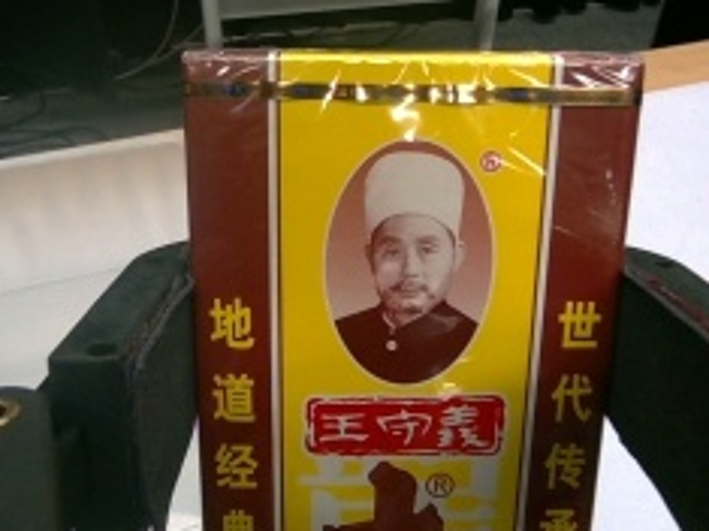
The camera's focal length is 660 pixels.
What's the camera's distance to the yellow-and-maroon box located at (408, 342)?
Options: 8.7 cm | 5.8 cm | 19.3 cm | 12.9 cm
8.7 cm
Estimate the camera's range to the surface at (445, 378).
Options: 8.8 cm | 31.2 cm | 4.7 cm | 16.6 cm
8.8 cm
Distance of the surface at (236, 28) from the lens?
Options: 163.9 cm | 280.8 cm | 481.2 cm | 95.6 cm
163.9 cm
